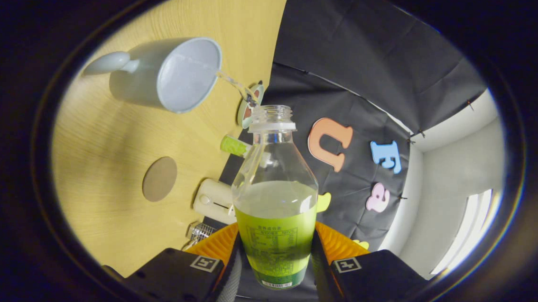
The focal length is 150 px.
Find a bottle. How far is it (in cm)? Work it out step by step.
Pixel: (274, 187)
Edge pixels: (232, 197), (317, 197)
Span in pixels = 317 - 232 = 85 px
Real span ≈ 5.8 cm
Distance from the camera = focal length * real span / span in pixels = 150 * 5.8 / 85 = 10.2 cm
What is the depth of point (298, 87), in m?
0.885
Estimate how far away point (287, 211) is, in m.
0.090
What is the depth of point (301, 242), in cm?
9.8
